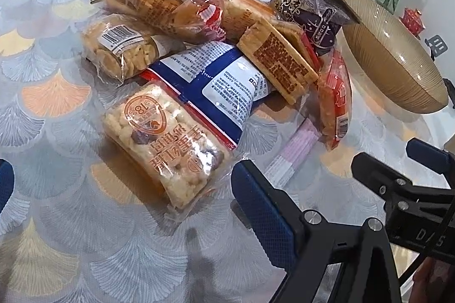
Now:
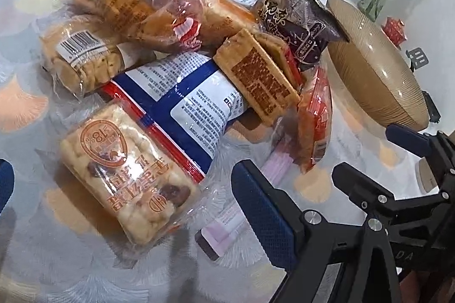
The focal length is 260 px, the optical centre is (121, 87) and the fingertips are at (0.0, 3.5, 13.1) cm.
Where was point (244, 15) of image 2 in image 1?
[262, 8]
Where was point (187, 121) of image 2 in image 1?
[217, 98]
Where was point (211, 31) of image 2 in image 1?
[233, 24]
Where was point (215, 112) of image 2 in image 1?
[241, 90]
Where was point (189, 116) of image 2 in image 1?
[219, 93]
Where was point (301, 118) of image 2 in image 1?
[322, 97]
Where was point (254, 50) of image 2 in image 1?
[272, 35]
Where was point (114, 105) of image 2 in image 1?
[152, 84]
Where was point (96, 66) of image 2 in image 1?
[134, 54]
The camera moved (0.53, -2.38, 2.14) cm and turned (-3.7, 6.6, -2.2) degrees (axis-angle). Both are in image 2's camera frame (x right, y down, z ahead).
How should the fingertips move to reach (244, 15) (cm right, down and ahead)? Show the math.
Same point in image 1: (262, 8)
Lens distortion: too large to triangulate
Depth by eye ≈ 21.8 cm
Right of the camera ≈ 11.6 cm
Down from the camera ≈ -6.8 cm
Offset = (right, down, depth) - fingertips = (11.6, -6.8, 21.8) - (0.0, 3.5, 13.1) = (11.6, -10.3, 8.7) cm
Between the fingers? no
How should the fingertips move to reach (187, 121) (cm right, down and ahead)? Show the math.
Same point in image 1: (217, 98)
Lens distortion: small
Without the rotation = (217, 98) rotated by (3.7, -6.6, 2.2) degrees = (184, 84)
Shift in y = 84 - 121 = -37 px
Pixels from centre = 84 - 87 = -3 px
Depth = (focal length · move down - pixels from centre · move ahead) / shift = (260 · (-2.38) - (-3) · 2.14) / (-37) = (-618.8 - (-6.42)) / (-37) = -612.38 / (-37) = 16.6 cm
Right of the camera ≈ 4.3 cm
Down from the camera ≈ 2.3 cm
Offset = (right, down, depth) - fingertips = (4.3, 2.3, 16.6) - (0.0, 3.5, 13.1) = (4.3, -1.2, 3.5) cm
Between the fingers? no
